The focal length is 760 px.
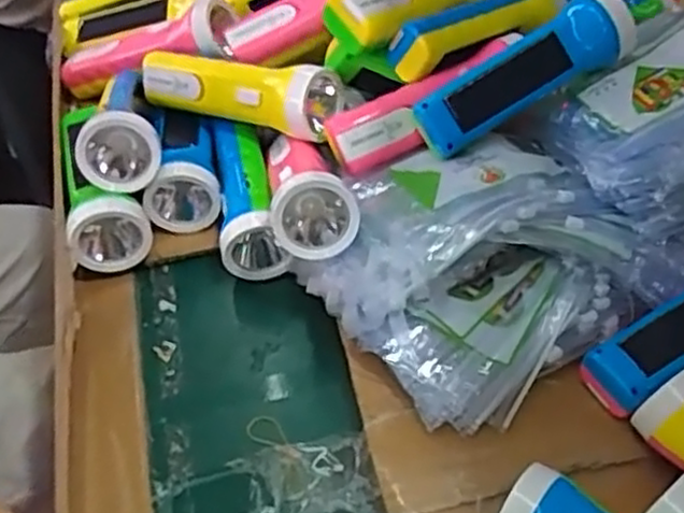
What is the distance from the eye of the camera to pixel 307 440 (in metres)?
0.476

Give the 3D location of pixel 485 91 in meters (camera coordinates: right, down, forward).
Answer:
(0.097, -0.109, 0.501)

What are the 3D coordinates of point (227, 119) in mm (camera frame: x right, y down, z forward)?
(-86, -106, 610)

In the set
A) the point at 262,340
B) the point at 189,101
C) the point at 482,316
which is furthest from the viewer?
the point at 189,101

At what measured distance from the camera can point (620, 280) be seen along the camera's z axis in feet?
1.559

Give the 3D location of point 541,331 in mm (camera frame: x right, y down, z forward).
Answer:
(122, 46, 454)

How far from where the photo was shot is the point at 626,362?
441 millimetres

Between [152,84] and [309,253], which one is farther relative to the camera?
[152,84]

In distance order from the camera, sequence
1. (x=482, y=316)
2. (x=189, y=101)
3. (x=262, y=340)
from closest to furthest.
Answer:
(x=482, y=316) → (x=262, y=340) → (x=189, y=101)

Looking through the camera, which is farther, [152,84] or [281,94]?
[152,84]

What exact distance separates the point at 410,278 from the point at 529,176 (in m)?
0.110

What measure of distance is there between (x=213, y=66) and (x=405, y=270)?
25.2cm

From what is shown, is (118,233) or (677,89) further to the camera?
(118,233)

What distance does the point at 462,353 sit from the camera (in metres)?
0.457

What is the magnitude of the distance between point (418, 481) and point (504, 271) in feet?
0.470

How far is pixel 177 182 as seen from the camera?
1.903 feet

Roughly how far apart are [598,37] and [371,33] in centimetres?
15.9

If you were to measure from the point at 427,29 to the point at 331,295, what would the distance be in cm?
20.4

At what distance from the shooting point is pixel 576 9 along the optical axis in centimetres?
51.1

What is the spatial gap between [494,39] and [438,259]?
196 millimetres

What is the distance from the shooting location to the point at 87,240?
21.89 inches

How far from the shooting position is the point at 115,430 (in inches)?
19.36

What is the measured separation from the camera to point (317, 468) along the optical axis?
46.2 cm
